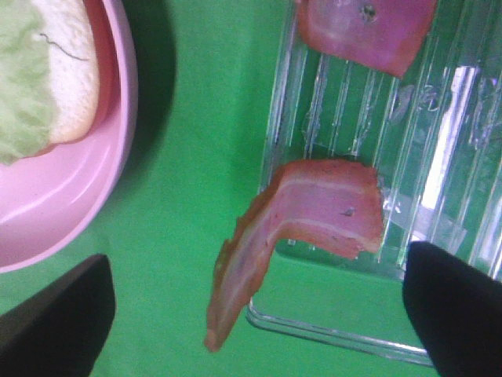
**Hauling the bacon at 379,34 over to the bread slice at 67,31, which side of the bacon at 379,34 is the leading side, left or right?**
left

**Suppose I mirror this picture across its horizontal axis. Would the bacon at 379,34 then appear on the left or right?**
right

